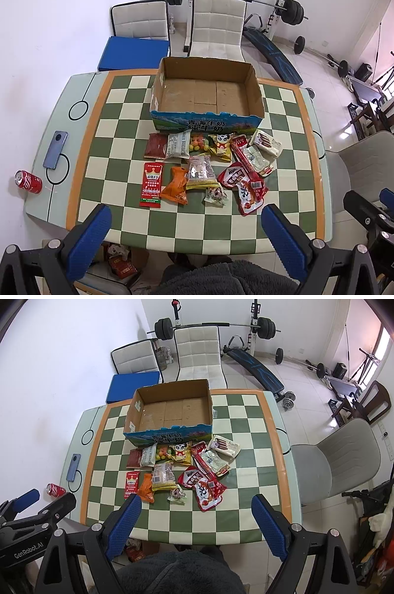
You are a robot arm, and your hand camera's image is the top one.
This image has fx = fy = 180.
how long the red sachet at column 151, row 185 is?
Answer: 14.0 centimetres.
How wide is the red sachet at column 151, row 185 where the fingers would close on it?
Answer: 5.7 centimetres.
